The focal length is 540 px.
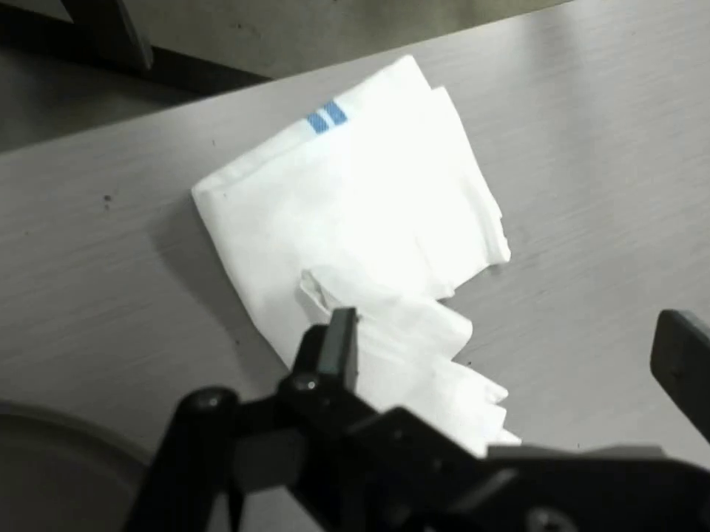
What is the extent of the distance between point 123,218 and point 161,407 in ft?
0.398

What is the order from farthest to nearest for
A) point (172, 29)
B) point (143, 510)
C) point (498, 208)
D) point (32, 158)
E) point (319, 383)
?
point (172, 29) → point (498, 208) → point (32, 158) → point (319, 383) → point (143, 510)

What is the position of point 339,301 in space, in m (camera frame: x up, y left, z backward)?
(-0.023, 0.010, -0.362)

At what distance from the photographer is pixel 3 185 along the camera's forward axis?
1.111 ft

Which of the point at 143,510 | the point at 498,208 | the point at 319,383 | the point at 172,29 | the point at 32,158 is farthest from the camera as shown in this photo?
the point at 172,29

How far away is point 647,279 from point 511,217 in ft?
0.474

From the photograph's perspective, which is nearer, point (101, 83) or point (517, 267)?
point (517, 267)

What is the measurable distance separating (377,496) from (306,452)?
23mm

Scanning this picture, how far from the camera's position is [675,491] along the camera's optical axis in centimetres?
8.5

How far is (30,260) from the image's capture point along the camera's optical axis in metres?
0.340

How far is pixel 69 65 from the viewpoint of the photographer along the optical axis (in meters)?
1.202

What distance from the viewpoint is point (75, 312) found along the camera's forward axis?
1.131 ft

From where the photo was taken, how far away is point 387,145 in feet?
1.229

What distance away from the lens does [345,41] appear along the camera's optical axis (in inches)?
51.11

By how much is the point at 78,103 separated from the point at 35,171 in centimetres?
100.3

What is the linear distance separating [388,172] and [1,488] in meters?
0.301

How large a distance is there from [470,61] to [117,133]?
24.5 centimetres

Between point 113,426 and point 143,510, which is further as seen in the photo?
point 113,426

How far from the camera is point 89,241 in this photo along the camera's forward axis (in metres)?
0.346

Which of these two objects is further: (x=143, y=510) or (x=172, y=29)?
(x=172, y=29)

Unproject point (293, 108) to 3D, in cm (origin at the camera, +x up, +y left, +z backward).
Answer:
(10.7, 4.1, -37.4)

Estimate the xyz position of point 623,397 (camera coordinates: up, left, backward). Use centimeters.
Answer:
(-11.3, -23.1, -44.8)

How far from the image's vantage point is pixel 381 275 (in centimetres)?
37.2
